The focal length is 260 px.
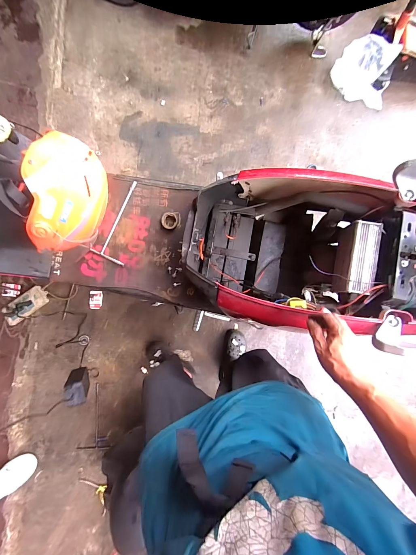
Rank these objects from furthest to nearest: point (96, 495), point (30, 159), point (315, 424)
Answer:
point (96, 495)
point (30, 159)
point (315, 424)

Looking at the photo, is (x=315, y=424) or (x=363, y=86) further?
(x=363, y=86)

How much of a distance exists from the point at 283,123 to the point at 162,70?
0.66 metres

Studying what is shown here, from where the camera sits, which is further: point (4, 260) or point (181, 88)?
point (181, 88)

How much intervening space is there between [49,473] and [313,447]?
4.124 feet

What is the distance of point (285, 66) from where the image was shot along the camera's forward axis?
4.463 feet

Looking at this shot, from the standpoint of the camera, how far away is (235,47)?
52.22 inches

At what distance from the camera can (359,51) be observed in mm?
1272

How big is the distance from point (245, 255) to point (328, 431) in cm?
56.3

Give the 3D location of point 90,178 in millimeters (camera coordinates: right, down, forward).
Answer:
(-247, -209, 549)

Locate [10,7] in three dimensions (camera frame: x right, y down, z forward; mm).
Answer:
(-950, -1299, 1256)

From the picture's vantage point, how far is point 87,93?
1.28 metres

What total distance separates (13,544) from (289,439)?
1425 millimetres

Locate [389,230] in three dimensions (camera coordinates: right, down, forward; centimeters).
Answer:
(40.9, -10.6, 58.7)

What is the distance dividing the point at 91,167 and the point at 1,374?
109.5 centimetres

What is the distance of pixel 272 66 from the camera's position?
1350mm

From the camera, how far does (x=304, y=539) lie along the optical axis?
20.3 centimetres

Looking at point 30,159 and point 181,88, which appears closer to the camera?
point 30,159

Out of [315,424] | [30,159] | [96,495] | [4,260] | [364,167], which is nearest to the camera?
[315,424]

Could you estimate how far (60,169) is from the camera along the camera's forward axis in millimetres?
505

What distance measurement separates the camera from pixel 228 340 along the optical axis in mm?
1165

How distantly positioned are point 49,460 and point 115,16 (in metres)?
2.12

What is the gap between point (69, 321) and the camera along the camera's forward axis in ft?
3.87
